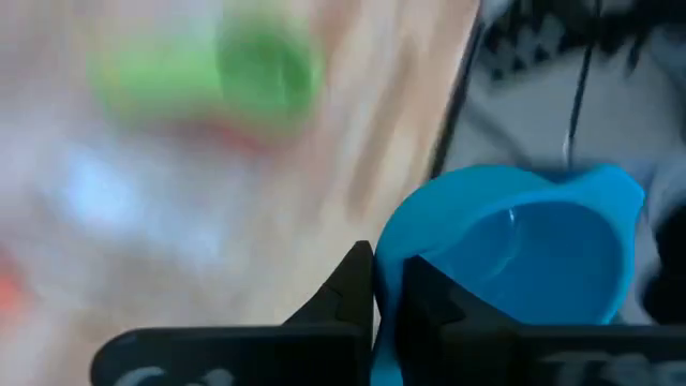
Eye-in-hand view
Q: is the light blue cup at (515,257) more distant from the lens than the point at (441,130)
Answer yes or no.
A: no
